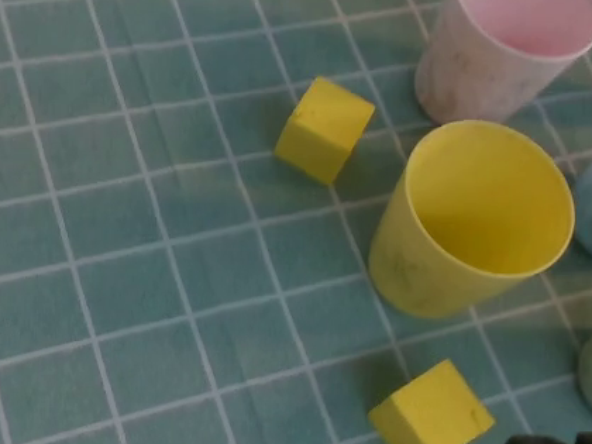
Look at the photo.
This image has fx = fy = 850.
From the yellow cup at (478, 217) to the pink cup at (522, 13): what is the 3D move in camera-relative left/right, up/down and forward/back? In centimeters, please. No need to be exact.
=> right by 3 centimeters, up by 11 centimeters and forward by 4 centimeters
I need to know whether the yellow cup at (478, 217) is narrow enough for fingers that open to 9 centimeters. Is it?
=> yes
